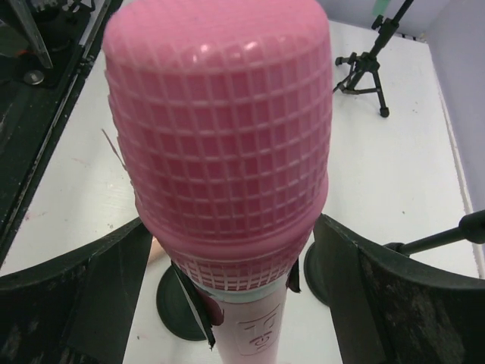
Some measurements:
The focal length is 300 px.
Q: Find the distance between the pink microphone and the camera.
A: about 5.9 cm
